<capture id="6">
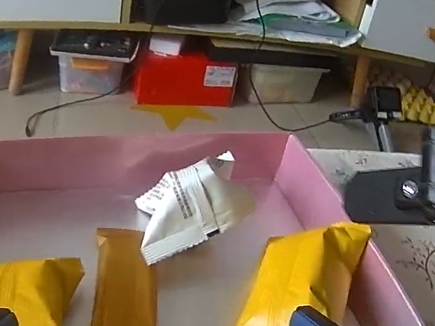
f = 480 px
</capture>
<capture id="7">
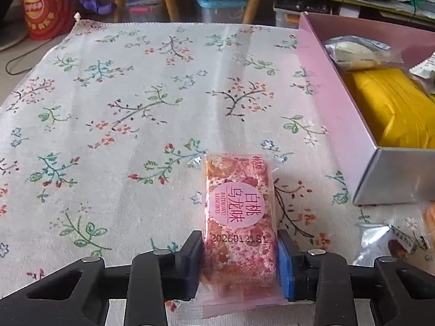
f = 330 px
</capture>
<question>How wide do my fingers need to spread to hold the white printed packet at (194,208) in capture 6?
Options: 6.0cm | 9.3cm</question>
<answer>6.0cm</answer>
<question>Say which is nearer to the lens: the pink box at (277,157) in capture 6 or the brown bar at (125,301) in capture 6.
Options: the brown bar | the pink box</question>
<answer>the brown bar</answer>
